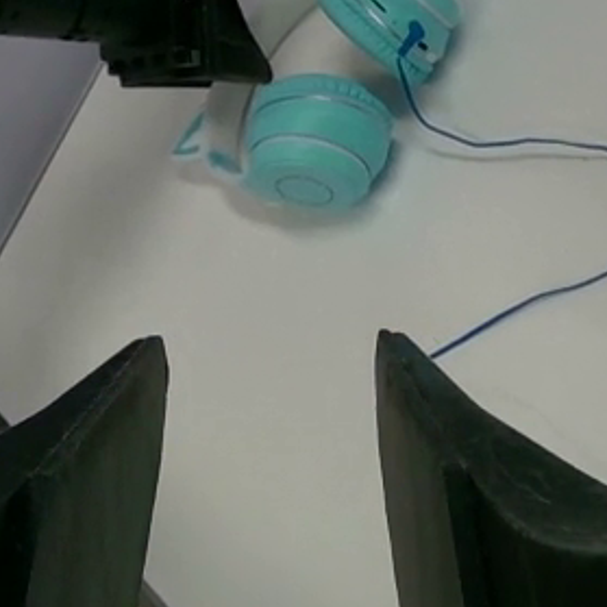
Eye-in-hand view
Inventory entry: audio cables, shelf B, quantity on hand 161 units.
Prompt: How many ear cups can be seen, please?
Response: Two ear cups.

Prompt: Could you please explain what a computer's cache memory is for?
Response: Cache memory keeps frequently used data close to the processor so it can be accessed more quickly.

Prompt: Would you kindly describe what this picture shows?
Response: A pair of teal headphones with a blue cable lies on a pale surface, with dark gripper fingers in the foreground.

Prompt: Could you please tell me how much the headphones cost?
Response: I can't tell from the photo.

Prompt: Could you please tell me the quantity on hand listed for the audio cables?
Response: The listed quantity on hand is 161 units.

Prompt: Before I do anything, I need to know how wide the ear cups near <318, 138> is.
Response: about 8.3 centimetres

